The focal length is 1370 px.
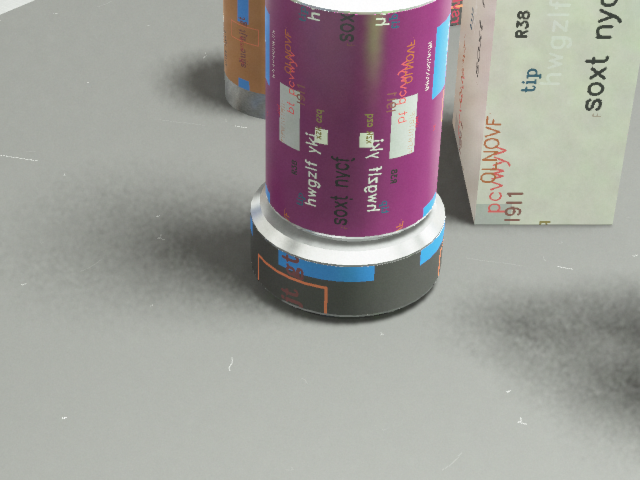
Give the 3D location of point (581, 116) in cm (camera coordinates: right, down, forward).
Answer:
(11.7, -5.5, 61.5)

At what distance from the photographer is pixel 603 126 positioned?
619 mm

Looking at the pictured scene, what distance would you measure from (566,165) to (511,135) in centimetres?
3.1

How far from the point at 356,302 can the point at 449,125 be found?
18.0cm

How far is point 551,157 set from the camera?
24.69 inches

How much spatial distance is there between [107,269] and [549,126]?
0.21 m

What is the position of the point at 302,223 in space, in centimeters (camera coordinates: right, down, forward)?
(-0.7, -0.7, 57.0)

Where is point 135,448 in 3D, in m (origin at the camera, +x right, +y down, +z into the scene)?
(-0.070, 0.079, 0.518)

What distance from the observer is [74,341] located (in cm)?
57.0

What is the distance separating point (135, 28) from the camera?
0.81 metres

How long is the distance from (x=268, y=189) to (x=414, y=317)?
0.08m

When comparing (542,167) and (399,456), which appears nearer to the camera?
(399,456)

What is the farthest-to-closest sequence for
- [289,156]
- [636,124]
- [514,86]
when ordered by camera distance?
[636,124] > [514,86] > [289,156]

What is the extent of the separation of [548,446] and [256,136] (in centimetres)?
26.0

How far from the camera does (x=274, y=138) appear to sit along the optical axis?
56.3cm

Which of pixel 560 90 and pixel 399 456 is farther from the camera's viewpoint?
pixel 560 90

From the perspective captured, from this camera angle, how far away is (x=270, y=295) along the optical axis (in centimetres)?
59.9

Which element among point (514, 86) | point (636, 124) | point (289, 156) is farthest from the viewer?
point (636, 124)

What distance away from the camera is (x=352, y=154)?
544 millimetres

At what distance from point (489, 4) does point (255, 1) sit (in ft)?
0.46

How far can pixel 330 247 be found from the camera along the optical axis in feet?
1.87

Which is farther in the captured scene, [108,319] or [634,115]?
[634,115]

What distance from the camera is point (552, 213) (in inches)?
25.38
